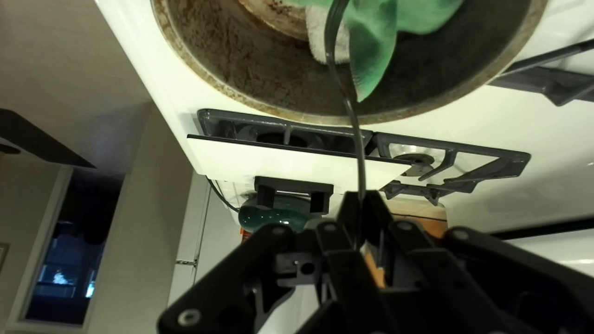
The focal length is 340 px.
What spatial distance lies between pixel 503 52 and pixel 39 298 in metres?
5.737

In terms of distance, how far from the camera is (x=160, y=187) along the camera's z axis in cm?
227.8

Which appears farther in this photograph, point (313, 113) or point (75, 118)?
point (75, 118)

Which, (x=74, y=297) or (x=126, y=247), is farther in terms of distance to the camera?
(x=74, y=297)

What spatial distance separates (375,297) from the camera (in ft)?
0.266

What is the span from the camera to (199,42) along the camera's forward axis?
193 millimetres

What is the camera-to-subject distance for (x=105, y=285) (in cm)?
204.0

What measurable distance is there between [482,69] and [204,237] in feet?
4.626

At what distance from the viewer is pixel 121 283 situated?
2.054 metres

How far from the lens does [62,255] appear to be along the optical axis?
465.3 centimetres

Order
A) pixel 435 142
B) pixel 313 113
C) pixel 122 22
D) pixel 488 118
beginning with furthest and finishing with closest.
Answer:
pixel 435 142, pixel 488 118, pixel 122 22, pixel 313 113

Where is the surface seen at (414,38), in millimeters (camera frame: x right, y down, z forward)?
(74, -85, 219)

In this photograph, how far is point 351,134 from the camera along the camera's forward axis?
44.9 cm

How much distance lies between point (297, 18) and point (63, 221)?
5.694 m

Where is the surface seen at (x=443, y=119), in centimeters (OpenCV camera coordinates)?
(16.9, -5.8, 40.1)

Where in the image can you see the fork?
(356,135)

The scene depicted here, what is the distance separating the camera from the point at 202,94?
0.395 m

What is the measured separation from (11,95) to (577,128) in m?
3.362
